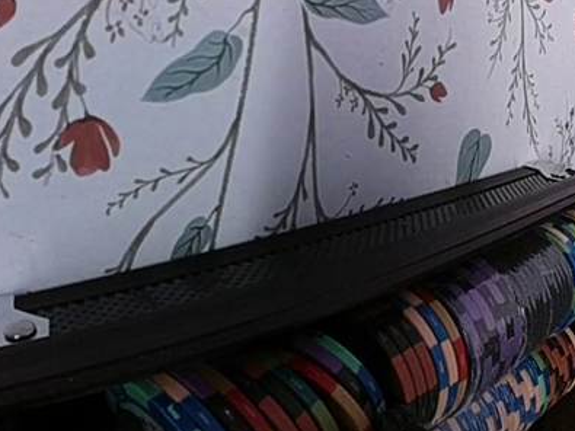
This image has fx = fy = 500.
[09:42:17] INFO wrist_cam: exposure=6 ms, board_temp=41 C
Find the depth of the striped poker chips near (x=481, y=315). Measure in millimetres. Answer in a sentence.

The camera is 113 millimeters from the striped poker chips near (x=481, y=315).

Give me the range from the camera to the point at (x=396, y=76). Measure in millimetres. Answer in a sentence.

It's 126 millimeters away.

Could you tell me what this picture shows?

A black textured strip runs between a white surface printed with flowers and leaves and rows of colorful poker chips.

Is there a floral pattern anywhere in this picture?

Yes, there is.

How far into the scene is the point at (x=168, y=284), counting from the camera in millimetres? Tell me briefly.

Approximately 94 millimeters.

For this image, determine the depth of the point at (x=549, y=243). Measure in millimetres. Answer in a sentence.

That's 138 millimeters.

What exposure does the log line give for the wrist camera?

The log line gives an exposure of 6 ms.

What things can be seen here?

Poker chips, a black strip, a floral-patterned surface

